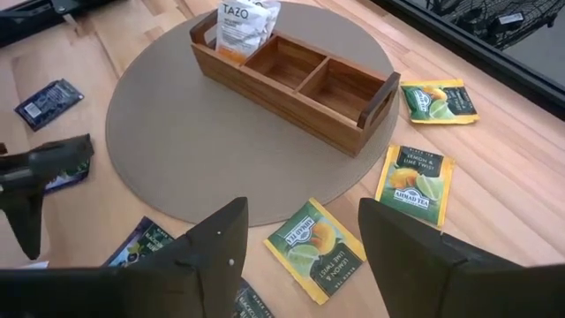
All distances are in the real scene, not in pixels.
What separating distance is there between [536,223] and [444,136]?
114 mm

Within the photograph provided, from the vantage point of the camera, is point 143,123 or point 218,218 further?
point 143,123

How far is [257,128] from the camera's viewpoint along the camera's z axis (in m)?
0.343

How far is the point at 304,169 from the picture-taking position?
310 mm

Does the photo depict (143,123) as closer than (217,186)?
No

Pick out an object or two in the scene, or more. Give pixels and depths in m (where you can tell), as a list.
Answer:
- wooden tray (296, 75)
- green-yellow packet (315, 247): 0.265 m

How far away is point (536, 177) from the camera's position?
0.282m

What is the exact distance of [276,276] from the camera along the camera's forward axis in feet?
0.849

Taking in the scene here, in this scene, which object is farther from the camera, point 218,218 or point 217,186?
point 217,186

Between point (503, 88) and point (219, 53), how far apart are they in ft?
1.128

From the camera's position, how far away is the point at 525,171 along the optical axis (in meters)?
0.286

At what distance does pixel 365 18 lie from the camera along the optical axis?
1.410 ft

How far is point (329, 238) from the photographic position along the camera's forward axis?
0.268m

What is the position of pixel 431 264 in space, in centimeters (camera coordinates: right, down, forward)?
(3.4, 2.4, 6.5)

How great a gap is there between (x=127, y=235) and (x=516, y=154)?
41.2cm

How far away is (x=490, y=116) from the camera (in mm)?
323

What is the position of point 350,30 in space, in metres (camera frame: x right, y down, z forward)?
(0.103, -0.191, 0.416)

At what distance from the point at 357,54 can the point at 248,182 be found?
0.234 metres
